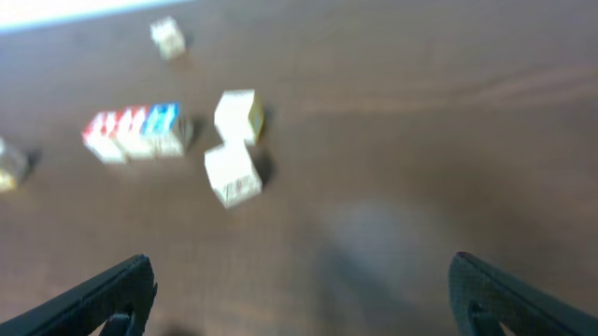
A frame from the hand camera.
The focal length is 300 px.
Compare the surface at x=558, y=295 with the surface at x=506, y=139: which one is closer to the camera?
the surface at x=558, y=295
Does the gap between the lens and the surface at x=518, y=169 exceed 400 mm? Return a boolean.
false
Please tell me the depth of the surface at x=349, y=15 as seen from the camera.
384 mm
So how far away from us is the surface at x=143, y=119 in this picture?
271 mm
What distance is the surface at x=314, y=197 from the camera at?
220 mm
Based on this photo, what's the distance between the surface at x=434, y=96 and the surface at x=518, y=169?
91 mm
